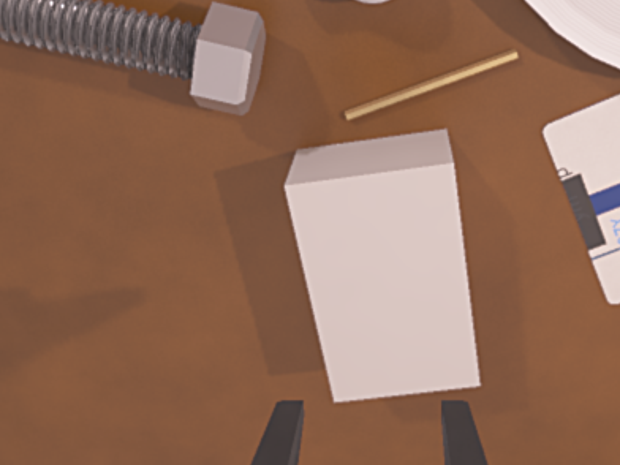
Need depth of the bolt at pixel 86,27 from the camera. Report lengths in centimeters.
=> 22.9 cm
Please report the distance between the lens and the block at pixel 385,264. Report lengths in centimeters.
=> 24.6 cm
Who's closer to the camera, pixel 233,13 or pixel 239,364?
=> pixel 233,13
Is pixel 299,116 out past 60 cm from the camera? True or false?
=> false
